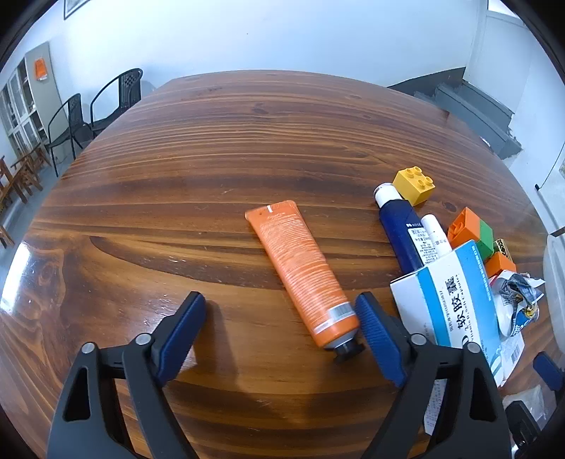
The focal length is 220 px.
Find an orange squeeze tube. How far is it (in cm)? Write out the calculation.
Pixel: (300, 268)
Edges: (286, 291), (329, 267)
Apparent size = √((329 − 286)² + (291 − 267)²) = 49 px
True size ≈ 2.8 cm
Depth = focal length × true size ÷ apparent size = 220 × 2.8 ÷ 49 = 12.6 cm
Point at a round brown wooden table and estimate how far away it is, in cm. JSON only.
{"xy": [211, 148], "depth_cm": 22.0}
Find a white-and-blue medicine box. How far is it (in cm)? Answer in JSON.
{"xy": [455, 300], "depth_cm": 7.9}
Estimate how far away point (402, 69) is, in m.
1.175
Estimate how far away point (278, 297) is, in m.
0.127
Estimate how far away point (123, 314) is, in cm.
11.0
